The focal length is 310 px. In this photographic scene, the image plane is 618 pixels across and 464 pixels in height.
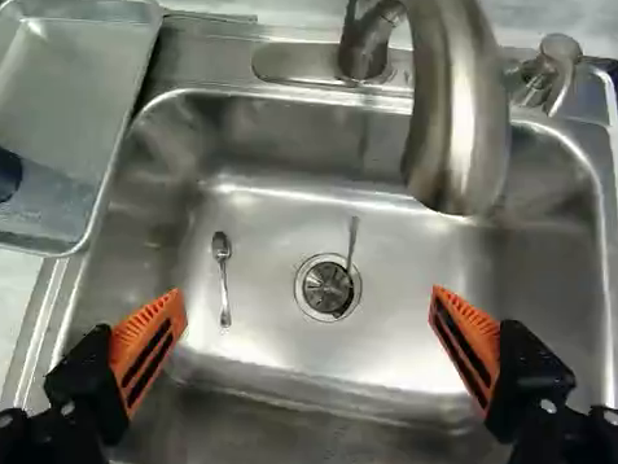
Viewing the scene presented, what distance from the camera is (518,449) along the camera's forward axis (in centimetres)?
9.4

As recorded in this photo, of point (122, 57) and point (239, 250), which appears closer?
point (122, 57)

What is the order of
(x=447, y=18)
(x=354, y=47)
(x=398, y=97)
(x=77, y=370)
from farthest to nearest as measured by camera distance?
1. (x=398, y=97)
2. (x=354, y=47)
3. (x=447, y=18)
4. (x=77, y=370)

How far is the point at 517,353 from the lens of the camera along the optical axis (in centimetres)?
11.8

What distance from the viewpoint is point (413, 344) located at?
0.492m

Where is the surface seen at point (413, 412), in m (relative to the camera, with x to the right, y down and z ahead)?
(0.151, 0.262, 0.459)

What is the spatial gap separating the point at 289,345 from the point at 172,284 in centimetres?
20.9

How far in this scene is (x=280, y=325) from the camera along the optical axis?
51.4cm

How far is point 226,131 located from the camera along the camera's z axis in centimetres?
44.2

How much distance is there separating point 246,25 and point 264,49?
0.162ft

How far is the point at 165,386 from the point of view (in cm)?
44.8

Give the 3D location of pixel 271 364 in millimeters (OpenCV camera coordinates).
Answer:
(-60, 209, 496)

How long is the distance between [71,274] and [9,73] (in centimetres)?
29.5

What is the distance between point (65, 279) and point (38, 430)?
27.9cm

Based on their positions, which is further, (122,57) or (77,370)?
(122,57)

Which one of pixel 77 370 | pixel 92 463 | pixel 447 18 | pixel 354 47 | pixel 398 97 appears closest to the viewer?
pixel 92 463

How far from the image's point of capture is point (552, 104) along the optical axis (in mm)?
278

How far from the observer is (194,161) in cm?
48.5

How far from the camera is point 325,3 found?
367 millimetres

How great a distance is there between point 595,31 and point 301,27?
34.7cm

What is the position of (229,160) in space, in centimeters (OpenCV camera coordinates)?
(-13.2, -12.0, 50.8)

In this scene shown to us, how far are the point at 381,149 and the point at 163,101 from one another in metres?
0.289

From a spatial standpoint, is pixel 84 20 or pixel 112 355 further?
pixel 84 20
